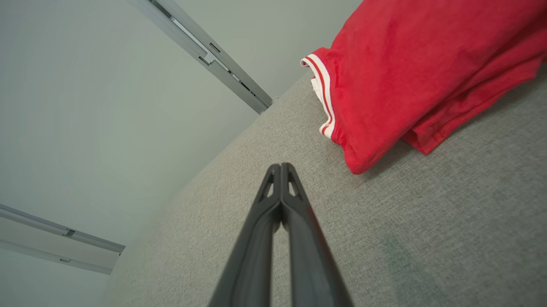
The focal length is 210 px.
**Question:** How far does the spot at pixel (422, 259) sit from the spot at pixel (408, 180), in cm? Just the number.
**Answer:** 5.8

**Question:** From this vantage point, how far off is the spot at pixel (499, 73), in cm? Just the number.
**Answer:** 13.7

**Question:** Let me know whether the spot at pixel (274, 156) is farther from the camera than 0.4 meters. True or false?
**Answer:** False.

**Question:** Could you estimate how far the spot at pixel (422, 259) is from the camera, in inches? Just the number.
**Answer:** 5.4

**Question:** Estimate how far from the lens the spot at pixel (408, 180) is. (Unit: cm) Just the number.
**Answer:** 16.6

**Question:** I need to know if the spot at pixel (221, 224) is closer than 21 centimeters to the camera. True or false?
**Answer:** False.

